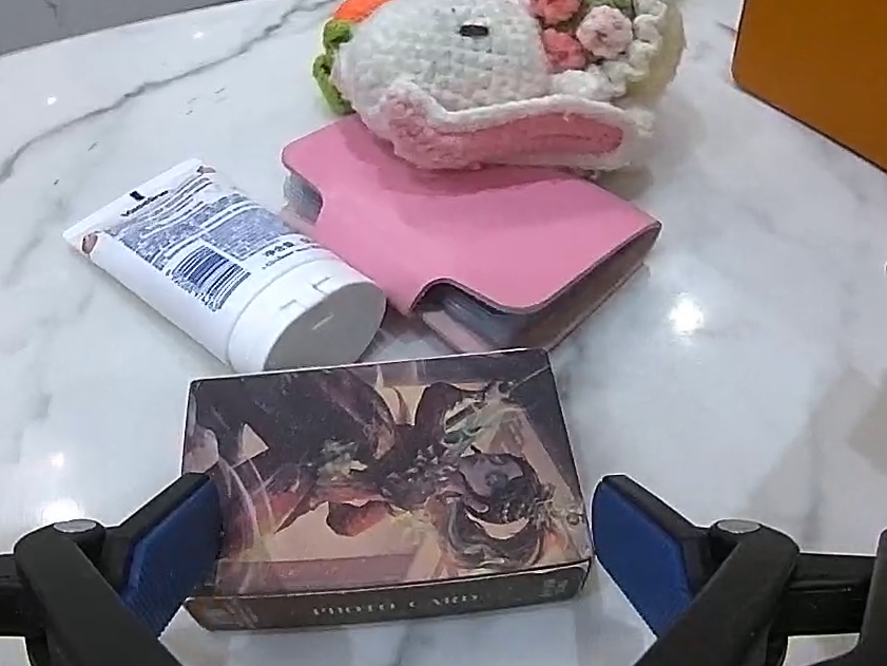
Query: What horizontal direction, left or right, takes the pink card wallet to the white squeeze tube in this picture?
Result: left
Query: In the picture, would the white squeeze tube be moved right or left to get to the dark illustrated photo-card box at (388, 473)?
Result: right
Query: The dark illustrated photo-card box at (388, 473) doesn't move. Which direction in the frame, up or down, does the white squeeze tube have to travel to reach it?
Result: down
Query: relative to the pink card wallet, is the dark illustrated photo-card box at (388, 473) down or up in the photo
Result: down
